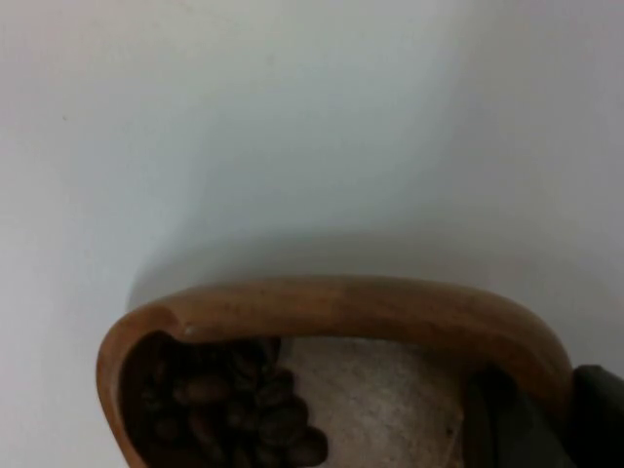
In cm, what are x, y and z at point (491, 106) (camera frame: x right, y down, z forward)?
(4.1, -3.2, 13.4)

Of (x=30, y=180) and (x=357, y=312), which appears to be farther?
(x=30, y=180)

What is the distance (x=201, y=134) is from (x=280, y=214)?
2.6 cm

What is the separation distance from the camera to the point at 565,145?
0.134 m

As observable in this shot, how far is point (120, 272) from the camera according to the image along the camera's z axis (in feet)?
0.472

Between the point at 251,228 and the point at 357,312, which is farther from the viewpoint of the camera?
the point at 251,228

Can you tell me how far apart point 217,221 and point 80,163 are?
0.115 ft

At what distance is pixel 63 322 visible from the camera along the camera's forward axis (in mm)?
146

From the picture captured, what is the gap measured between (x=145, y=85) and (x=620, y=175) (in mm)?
109

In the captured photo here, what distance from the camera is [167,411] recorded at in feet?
0.444

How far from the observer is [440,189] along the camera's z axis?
0.450 ft

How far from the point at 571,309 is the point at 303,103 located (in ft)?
0.257

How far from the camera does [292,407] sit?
139 mm

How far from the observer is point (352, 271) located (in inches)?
5.55

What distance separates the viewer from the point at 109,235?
0.468ft

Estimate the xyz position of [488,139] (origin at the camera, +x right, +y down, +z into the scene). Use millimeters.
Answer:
(40, -25, 135)

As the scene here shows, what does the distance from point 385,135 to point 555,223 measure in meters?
0.044

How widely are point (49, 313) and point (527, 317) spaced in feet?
0.364

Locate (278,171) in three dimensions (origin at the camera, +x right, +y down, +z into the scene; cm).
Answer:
(-0.8, -1.9, 13.9)

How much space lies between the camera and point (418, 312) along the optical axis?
113 millimetres
